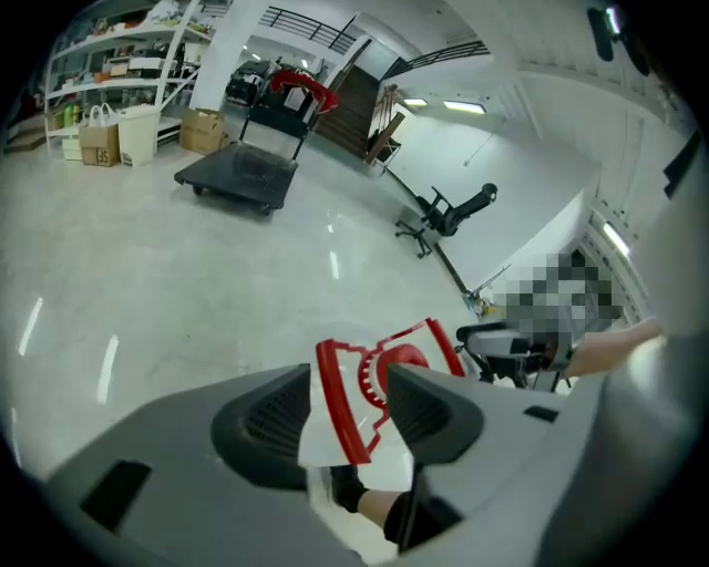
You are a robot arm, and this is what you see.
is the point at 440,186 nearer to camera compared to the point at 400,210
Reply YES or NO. NO.
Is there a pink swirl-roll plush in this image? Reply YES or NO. NO.
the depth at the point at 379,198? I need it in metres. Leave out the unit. 2.02
